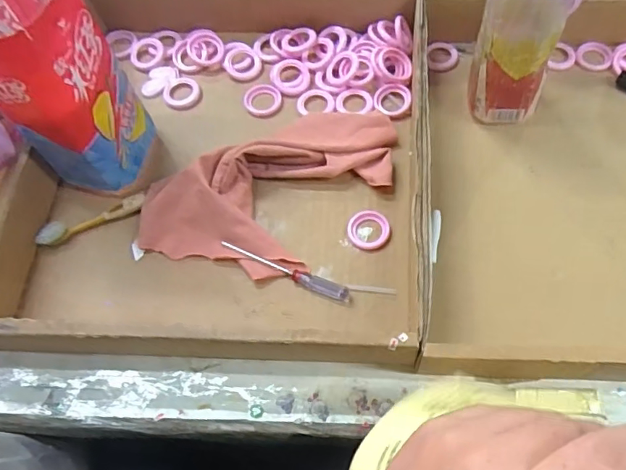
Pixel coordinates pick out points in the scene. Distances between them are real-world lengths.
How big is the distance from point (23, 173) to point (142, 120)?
0.107m

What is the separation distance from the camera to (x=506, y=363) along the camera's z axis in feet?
1.104

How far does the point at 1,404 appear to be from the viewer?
0.414 metres

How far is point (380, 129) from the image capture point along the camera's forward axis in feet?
1.625

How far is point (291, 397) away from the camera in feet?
1.298

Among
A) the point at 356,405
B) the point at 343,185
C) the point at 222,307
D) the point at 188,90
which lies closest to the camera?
the point at 356,405

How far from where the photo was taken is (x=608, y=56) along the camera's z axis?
0.517 metres

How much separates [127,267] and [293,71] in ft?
0.835

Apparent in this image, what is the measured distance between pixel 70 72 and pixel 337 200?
0.733ft

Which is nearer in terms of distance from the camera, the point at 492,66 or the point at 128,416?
the point at 128,416

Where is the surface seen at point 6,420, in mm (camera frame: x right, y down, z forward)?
(-239, 148, 414)

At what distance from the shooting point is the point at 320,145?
489mm

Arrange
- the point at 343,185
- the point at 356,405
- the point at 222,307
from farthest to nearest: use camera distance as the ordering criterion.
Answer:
1. the point at 343,185
2. the point at 222,307
3. the point at 356,405

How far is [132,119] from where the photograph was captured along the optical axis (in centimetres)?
48.2

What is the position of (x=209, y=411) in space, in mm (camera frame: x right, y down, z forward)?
(-82, 142, 401)

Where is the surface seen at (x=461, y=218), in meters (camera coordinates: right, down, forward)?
(0.136, -0.015, 0.453)

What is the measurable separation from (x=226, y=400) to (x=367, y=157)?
251 millimetres

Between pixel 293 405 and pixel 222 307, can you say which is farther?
pixel 222 307

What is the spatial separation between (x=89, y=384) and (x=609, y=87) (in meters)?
0.555

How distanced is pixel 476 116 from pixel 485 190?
80 mm

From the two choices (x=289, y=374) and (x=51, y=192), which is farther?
(x=51, y=192)

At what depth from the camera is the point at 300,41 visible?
56.5 cm

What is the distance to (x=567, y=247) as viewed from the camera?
0.430m
